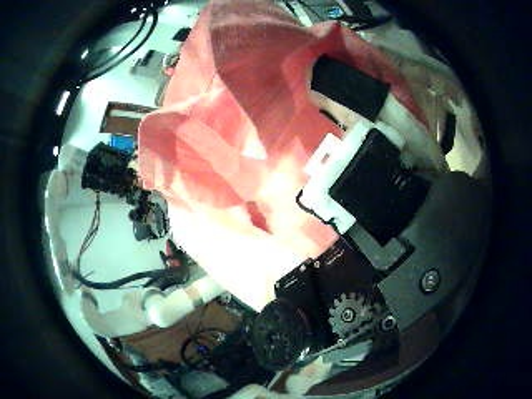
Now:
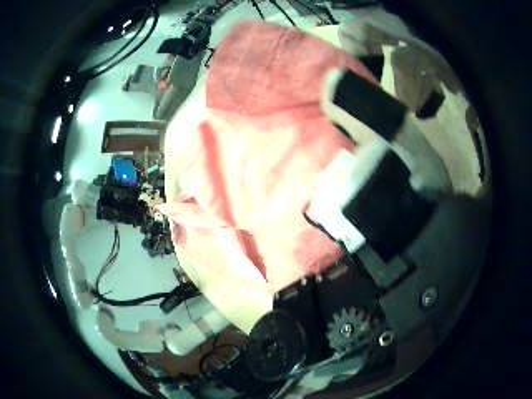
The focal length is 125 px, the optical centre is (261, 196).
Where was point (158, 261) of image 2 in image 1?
[145, 242]
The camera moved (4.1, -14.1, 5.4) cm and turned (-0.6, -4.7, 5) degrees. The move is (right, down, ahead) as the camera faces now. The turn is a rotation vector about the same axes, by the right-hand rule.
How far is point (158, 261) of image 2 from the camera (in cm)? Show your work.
Same point in image 1: (145, 242)
Lens distortion: too large to triangulate
Depth by eye ≈ 147.4 cm
